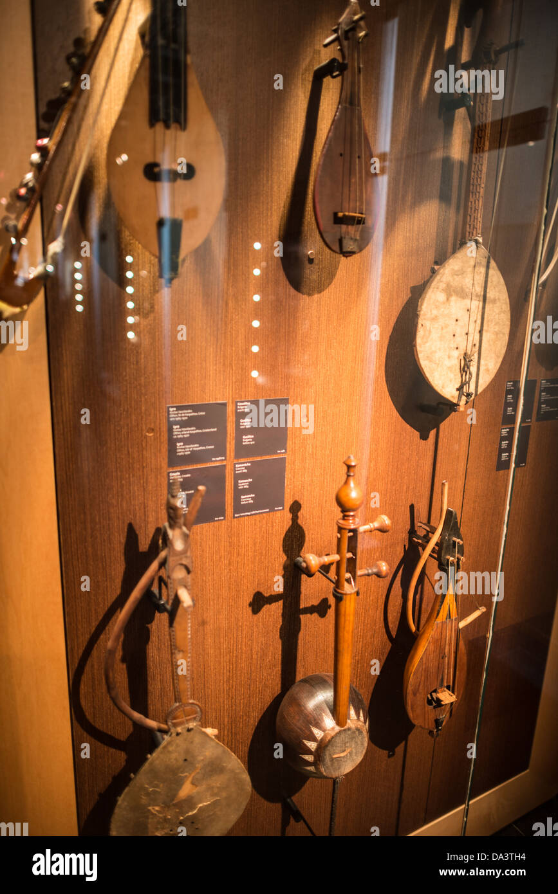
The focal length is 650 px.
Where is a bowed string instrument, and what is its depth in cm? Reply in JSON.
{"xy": [333, 697], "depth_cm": 149.8}
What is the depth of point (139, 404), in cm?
127.7
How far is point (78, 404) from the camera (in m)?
1.23
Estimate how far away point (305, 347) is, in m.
1.44
